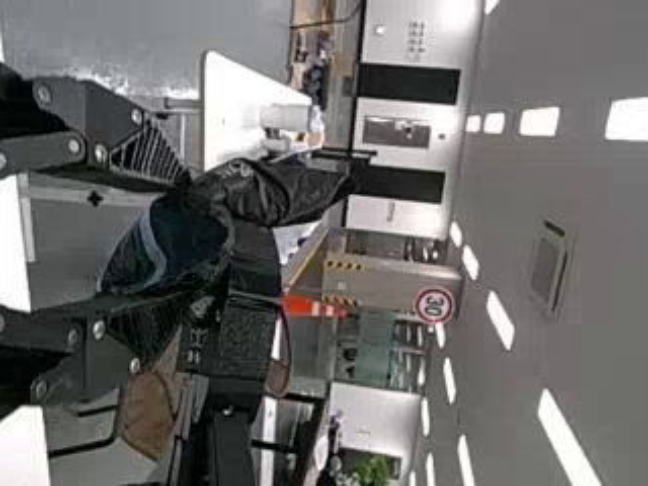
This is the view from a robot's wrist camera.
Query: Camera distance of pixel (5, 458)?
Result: I'd say 0.49 m.
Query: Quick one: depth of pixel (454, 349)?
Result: About 7.84 m.
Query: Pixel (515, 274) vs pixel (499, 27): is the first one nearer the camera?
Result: Yes
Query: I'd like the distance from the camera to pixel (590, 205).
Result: That's 3.42 m.
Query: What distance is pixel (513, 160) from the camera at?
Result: 5.79 m from the camera.
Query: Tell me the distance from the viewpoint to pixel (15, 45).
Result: Close to 1.31 m.
